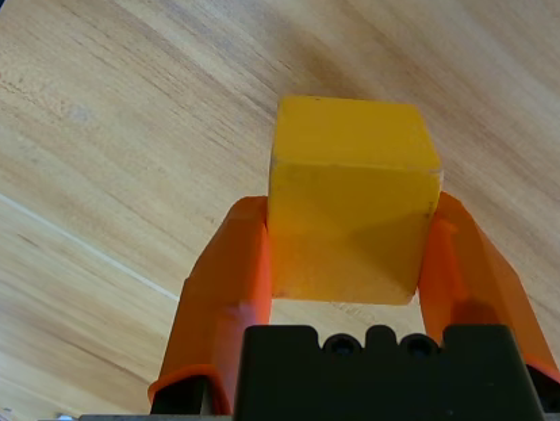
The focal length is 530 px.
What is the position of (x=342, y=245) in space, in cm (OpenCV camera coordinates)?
(1.6, 0.8, 13.0)

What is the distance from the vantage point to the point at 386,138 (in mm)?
125

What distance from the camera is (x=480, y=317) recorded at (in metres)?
0.097

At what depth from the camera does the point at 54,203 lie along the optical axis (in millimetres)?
208

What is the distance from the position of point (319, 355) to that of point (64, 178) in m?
0.152

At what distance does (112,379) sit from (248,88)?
0.176 metres

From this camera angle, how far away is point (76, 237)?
21.7 cm

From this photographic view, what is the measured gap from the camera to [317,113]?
13.5 centimetres

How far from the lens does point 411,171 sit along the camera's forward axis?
116mm

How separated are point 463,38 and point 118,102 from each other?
0.113 m

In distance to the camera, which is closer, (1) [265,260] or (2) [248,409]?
(2) [248,409]

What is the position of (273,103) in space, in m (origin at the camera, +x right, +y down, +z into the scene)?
(-0.002, -0.035, 0.173)

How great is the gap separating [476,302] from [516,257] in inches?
4.62

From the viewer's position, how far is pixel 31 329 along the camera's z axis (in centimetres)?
25.5

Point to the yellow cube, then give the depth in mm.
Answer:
(351, 201), 122 mm

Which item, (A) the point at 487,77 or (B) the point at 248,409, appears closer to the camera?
(B) the point at 248,409

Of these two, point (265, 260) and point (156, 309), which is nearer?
point (265, 260)

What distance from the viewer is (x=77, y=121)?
184mm
